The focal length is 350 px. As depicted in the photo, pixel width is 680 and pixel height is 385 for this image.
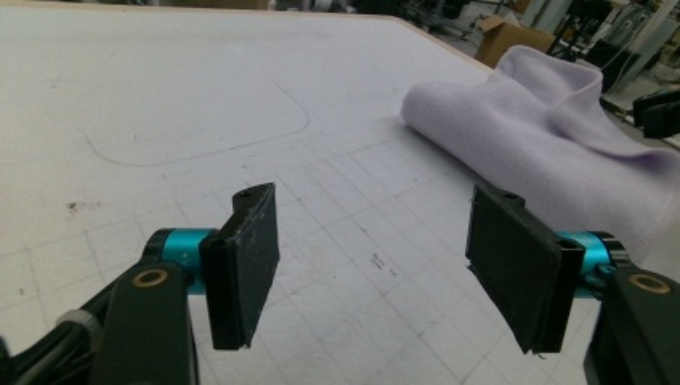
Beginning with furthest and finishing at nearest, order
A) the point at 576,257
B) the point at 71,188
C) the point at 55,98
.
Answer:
the point at 55,98 → the point at 71,188 → the point at 576,257

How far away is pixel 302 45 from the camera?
37.8cm

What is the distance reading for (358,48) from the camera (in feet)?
1.364

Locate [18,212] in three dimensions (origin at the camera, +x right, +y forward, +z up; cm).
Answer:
(-14.0, 15.0, -0.9)

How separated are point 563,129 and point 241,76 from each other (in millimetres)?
263

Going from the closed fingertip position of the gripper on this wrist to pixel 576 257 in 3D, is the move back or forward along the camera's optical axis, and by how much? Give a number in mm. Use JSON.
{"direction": "back", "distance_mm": 47}

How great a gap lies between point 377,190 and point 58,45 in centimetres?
25.8

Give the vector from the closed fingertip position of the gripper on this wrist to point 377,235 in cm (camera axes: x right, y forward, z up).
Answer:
(1.1, 8.2, -1.6)

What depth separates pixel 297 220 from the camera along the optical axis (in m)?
0.189

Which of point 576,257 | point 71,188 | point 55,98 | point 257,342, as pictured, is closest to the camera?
point 576,257

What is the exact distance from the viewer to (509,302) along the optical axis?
82mm

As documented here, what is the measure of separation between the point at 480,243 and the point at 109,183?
6.86 inches

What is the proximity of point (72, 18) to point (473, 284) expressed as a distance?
37.2 cm

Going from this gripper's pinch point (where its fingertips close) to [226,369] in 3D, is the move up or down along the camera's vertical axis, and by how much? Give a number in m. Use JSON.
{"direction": "down", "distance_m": 0.057}

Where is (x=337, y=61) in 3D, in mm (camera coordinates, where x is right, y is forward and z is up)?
(-3, 370, 139)

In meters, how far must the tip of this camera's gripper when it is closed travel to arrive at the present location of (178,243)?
0.059

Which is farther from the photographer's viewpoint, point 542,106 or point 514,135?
point 542,106

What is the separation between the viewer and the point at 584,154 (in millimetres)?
248

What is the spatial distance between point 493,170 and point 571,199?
5.1 cm

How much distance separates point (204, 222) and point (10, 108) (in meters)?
0.137

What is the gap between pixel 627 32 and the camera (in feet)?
9.125

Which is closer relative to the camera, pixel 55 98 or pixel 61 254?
pixel 61 254

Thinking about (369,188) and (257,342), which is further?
(369,188)

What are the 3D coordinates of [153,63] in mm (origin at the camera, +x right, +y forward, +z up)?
(-147, 271, 101)

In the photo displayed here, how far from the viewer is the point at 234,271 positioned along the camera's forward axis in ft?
0.225

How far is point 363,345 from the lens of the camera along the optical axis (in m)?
0.146

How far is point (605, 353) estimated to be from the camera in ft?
0.213
